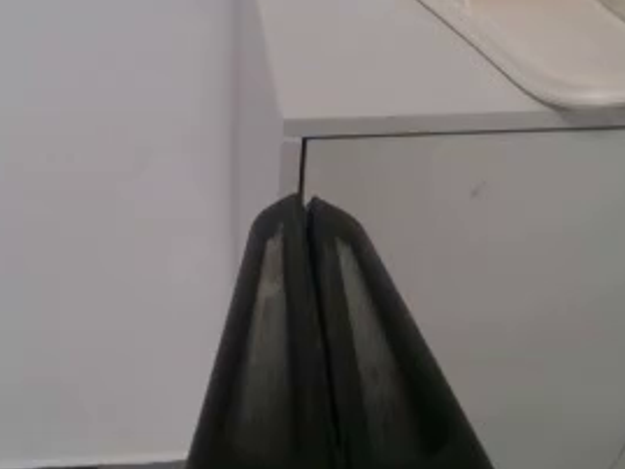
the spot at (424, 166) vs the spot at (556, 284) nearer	the spot at (424, 166)
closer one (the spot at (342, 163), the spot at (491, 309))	the spot at (342, 163)
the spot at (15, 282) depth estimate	78.6 centimetres
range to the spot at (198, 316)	86.0 centimetres
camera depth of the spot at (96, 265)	79.0 centimetres
